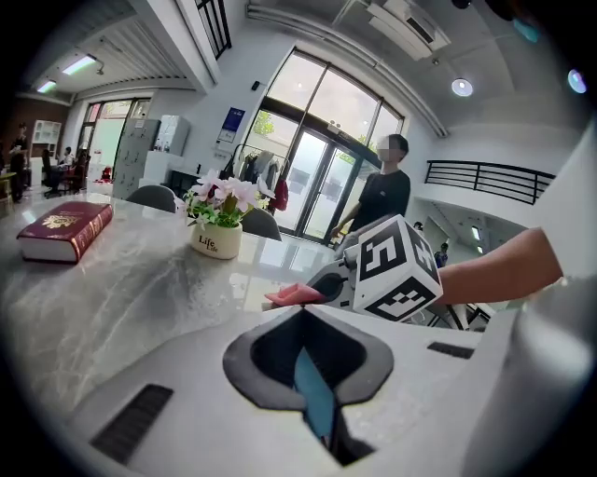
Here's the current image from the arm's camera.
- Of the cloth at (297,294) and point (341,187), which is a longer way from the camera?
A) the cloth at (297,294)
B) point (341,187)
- B
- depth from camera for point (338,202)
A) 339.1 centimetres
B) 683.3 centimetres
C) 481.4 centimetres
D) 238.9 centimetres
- A
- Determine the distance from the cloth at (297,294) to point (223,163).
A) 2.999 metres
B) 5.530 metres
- A
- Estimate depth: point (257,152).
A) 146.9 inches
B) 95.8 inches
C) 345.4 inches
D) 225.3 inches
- B
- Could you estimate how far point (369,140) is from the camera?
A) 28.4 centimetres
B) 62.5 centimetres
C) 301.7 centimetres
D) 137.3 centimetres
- C
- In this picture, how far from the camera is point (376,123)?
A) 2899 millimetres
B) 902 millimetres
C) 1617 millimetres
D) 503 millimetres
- A
